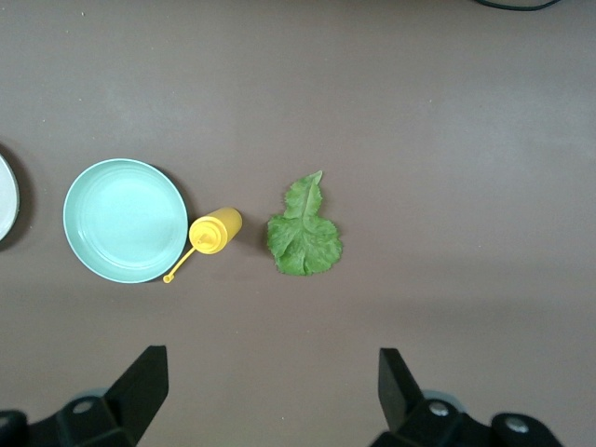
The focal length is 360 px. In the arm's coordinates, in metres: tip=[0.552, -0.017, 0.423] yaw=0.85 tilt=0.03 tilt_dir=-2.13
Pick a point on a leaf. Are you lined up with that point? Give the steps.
Leaf: pixel (304, 246)
Going straight down, the gripper lands at: (298, 231)
Offset right in the image ≈ 0.010 m
Offset up in the image ≈ -0.025 m
Image right, in the arm's axes = (cos(yaw), sin(yaw)) = (cos(0.85), sin(0.85)) = (0.660, 0.751)
Image up, in the arm's axes = (-sin(yaw), cos(yaw)) = (-0.751, 0.660)
Move = offset right · image right + offset up · image up = 0.010 · (0.660, 0.751) + (-0.025) · (-0.751, 0.660) = (0.025, -0.009) m
Target = tip + move = (0.552, -0.017) + (0.025, -0.009) = (0.577, -0.026) m
Distance to move = √(0.025² + (-0.009)²) = 0.027 m
Lined up (within 0.02 m)? 0.027 ≥ 0.02, so no
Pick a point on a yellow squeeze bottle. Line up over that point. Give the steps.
Yellow squeeze bottle: pixel (211, 230)
Going straight down, the gripper lands at: (298, 231)
Offset right in the image ≈ -0.101 m
Offset up in the image ≈ 0.022 m
Image right, in the arm's axes = (cos(yaw), sin(yaw)) = (cos(0.85), sin(0.85)) = (0.660, 0.751)
Image up, in the arm's axes = (-sin(yaw), cos(yaw)) = (-0.751, 0.660)
Move = offset right · image right + offset up · image up = -0.101 · (0.660, 0.751) + 0.022 · (-0.751, 0.660) = (-0.083, -0.061) m
Target = tip + move = (0.552, -0.017) + (-0.083, -0.061) = (0.469, -0.078) m
Distance to move = √((-0.083)² + (-0.061)²) = 0.103 m
Lined up already (within 0.02 m)? 0.103 ≥ 0.02, so no
